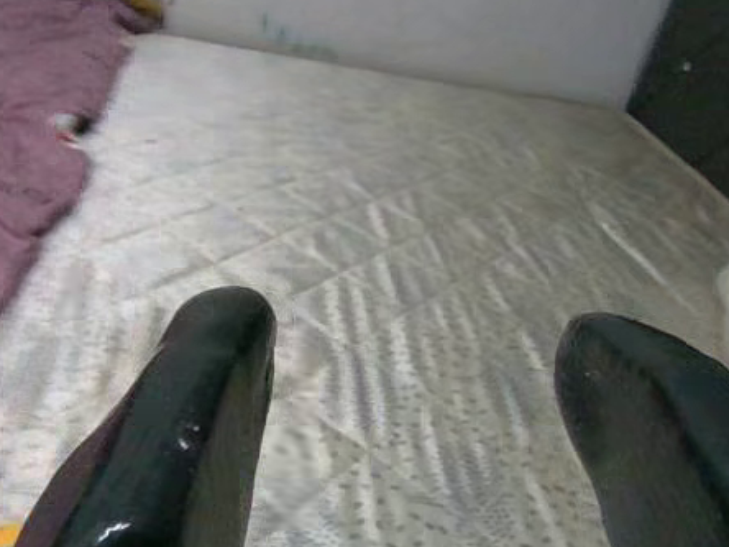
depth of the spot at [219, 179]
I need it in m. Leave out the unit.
0.905
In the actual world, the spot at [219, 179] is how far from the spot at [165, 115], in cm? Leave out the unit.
20.4
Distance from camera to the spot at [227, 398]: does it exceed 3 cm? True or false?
True
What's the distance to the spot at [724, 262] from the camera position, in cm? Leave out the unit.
103.0
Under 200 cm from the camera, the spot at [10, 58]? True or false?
True
